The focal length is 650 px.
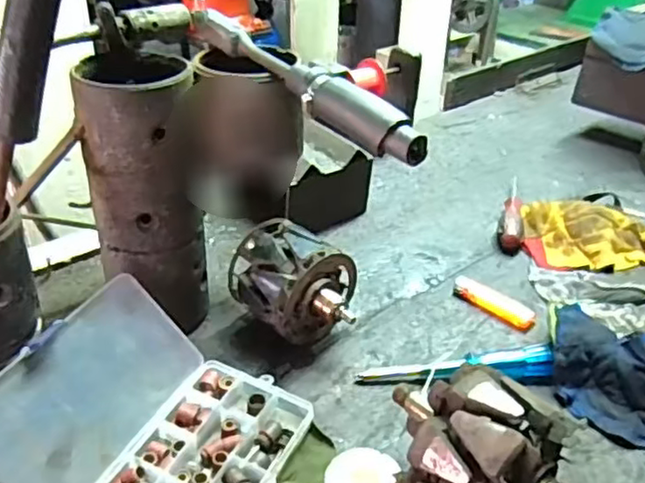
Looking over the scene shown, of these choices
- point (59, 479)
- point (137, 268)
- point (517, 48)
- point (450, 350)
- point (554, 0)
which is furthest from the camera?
point (554, 0)

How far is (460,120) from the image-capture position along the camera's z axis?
1036 millimetres

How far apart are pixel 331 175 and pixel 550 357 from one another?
0.296m

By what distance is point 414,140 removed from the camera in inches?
15.30

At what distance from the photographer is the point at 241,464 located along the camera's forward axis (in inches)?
17.88

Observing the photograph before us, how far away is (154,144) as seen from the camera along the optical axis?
485 mm

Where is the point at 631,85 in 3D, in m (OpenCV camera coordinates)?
(0.411, -0.208, 0.881)

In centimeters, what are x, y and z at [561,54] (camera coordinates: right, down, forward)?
(44.6, -34.9, 123.5)

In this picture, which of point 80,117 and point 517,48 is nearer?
point 80,117

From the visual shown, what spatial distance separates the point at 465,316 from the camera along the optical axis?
626mm

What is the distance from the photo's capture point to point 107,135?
474 mm

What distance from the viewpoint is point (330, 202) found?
726 mm

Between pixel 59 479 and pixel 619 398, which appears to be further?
pixel 619 398

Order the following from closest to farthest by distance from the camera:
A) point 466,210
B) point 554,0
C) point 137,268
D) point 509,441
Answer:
point 509,441, point 137,268, point 466,210, point 554,0

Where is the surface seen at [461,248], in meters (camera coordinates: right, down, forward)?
(0.153, 0.007, 0.723)

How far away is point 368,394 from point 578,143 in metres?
0.624

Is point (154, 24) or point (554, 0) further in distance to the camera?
point (554, 0)

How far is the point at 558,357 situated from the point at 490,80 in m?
0.680

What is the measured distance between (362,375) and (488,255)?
239 millimetres

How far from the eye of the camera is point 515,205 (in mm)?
777

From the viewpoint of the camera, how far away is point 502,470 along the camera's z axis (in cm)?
37.6

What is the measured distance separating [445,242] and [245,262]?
10.22 inches

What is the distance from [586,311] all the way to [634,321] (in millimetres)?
42
